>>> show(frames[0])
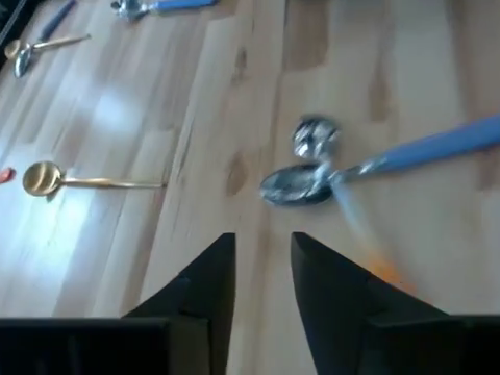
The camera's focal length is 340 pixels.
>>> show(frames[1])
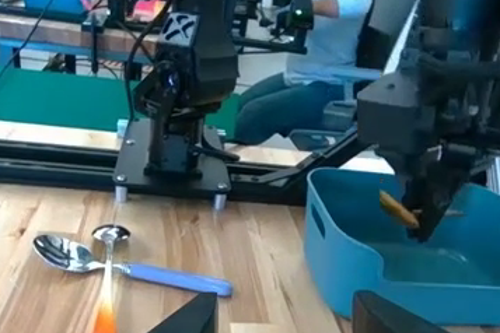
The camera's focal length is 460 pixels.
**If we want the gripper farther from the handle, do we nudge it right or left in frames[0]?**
Left.

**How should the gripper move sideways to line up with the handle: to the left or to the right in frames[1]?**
Left.

